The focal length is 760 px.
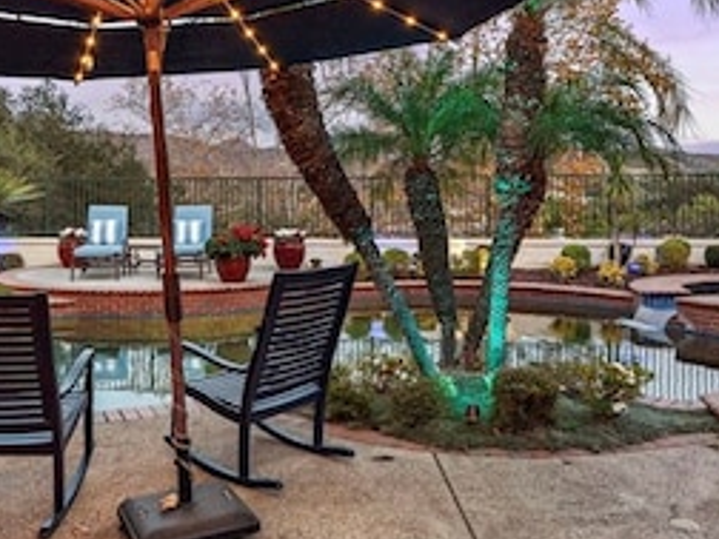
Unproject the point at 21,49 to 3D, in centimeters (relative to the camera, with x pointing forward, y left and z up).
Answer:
(360, 169, 110)

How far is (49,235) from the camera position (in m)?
13.9

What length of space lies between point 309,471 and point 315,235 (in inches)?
414

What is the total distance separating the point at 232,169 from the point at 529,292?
11291 millimetres

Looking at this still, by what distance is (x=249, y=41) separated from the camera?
3.81 meters

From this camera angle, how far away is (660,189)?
1328cm

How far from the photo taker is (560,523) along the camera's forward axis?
313 centimetres

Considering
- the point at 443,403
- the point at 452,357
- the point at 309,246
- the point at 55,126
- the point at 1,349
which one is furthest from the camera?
the point at 55,126

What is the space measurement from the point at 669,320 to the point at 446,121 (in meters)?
4.58

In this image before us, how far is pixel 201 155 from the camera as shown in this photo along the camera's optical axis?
781 inches

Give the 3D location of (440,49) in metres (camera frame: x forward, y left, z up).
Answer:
(6.56, -0.69, 1.93)

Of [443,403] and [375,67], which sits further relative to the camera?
[375,67]

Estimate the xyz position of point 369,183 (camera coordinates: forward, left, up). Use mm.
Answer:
(6772, -66, 784)

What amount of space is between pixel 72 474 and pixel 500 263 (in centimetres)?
293

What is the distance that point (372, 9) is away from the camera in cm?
358

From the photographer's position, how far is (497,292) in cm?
507

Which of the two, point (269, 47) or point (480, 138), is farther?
point (480, 138)

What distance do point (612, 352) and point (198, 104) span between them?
15094 mm

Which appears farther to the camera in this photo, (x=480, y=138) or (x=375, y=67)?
(x=375, y=67)

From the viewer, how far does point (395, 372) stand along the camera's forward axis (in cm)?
470

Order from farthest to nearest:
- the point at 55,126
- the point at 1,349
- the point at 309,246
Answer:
the point at 55,126
the point at 309,246
the point at 1,349

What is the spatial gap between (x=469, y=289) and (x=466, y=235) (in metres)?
3.10

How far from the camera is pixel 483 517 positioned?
3.15 meters
